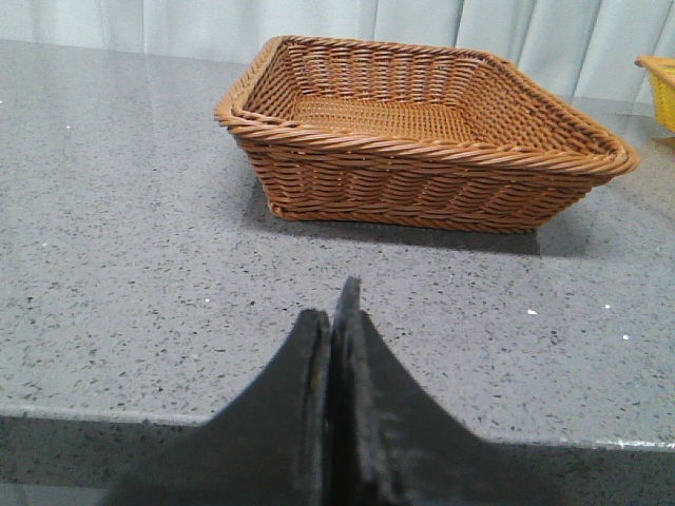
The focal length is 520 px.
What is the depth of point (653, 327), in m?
0.262
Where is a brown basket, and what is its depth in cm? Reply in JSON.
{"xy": [469, 134], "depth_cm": 50.0}
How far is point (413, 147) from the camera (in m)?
0.271
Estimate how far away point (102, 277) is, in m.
0.255
